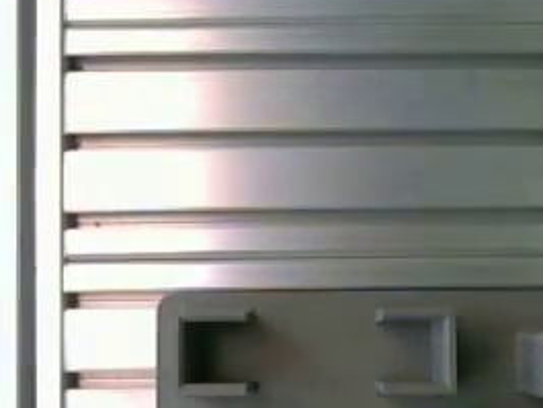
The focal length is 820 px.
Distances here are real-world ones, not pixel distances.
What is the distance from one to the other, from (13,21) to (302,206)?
173mm

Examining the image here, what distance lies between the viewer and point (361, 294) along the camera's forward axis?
398 mm

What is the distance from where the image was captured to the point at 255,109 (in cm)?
42.2

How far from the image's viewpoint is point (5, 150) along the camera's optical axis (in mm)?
423

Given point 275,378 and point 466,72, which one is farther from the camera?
point 466,72

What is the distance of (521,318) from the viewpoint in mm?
392

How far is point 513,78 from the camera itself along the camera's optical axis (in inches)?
16.44

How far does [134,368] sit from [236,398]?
5.5cm

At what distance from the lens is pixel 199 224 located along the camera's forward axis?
41.4 cm

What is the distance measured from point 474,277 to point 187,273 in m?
0.144

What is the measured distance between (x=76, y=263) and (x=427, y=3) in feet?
0.727

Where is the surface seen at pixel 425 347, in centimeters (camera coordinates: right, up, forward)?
(7.6, -7.0, 39.1)

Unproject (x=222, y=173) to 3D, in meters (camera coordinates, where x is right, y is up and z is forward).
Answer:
(-0.024, 0.015, 0.418)

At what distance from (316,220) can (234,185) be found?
0.147 ft

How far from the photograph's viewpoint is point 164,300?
1.327 ft

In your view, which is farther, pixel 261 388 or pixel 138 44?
pixel 138 44

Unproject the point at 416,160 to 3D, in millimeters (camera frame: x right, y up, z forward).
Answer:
(74, 21, 413)

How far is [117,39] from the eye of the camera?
43.2 cm

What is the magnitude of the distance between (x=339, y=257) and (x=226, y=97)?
3.90 inches

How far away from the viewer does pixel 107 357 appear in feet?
1.331
